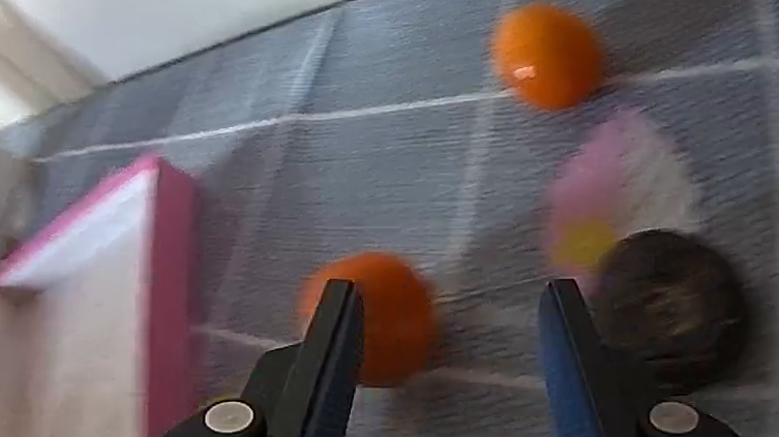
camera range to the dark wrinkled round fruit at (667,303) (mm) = 139
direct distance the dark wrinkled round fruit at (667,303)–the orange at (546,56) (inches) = 3.6
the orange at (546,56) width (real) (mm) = 38
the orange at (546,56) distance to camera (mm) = 200
